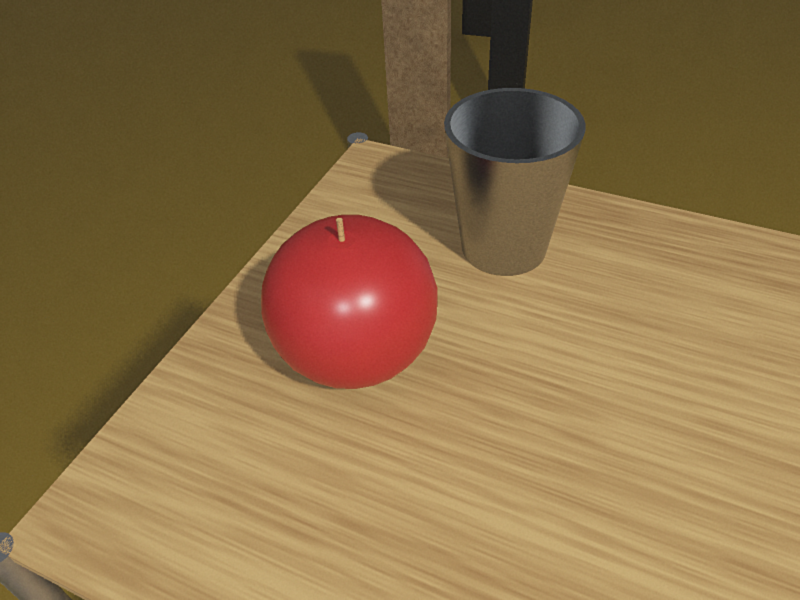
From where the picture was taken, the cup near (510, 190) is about 32 centimetres away.
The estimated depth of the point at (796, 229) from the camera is 218 centimetres.
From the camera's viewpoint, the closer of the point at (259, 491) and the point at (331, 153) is the point at (259, 491).
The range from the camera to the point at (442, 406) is 31 centimetres.
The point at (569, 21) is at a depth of 327 centimetres.
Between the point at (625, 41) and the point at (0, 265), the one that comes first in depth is the point at (0, 265).
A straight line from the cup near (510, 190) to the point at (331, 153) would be 234 centimetres long.
